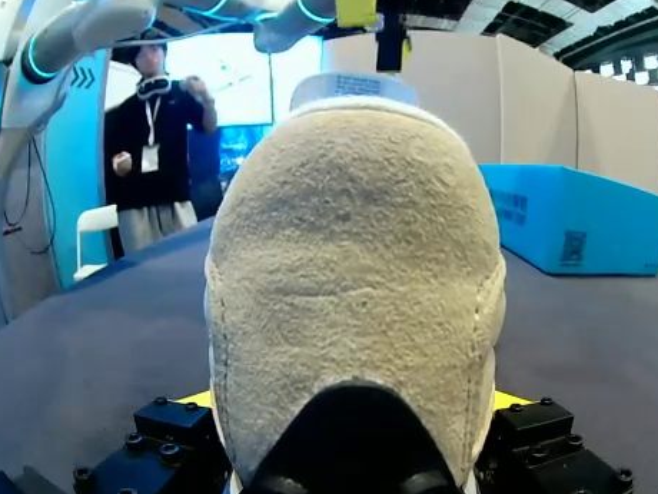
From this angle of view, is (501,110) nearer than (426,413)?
No

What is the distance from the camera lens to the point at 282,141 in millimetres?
69

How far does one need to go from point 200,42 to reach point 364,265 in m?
2.106

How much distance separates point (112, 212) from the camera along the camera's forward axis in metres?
1.601

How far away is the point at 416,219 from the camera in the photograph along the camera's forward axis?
0.211ft

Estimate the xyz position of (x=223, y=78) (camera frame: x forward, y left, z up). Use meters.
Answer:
(1.587, 0.668, 1.059)

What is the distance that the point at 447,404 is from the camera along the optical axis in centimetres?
5.8

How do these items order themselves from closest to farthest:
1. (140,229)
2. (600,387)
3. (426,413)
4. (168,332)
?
(426,413) → (600,387) → (168,332) → (140,229)

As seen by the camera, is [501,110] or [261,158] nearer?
[261,158]

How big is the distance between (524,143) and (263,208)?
2.021m

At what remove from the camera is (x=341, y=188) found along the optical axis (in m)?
0.065

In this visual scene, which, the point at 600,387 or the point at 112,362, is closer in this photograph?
the point at 600,387

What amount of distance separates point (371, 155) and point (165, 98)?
56.36 inches

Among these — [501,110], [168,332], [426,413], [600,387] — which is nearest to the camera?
[426,413]

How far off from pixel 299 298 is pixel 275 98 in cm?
194.7

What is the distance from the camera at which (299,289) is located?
0.210 feet

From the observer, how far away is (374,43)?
1.699 meters

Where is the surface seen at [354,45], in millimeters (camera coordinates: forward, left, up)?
(1749, -138, 1408)

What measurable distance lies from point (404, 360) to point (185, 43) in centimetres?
215.5

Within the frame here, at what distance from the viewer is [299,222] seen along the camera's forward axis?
0.218 feet

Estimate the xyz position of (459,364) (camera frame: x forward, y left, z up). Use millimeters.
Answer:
(60, -30, -27)

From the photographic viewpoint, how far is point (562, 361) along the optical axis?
0.146 m

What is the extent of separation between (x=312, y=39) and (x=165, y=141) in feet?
4.003
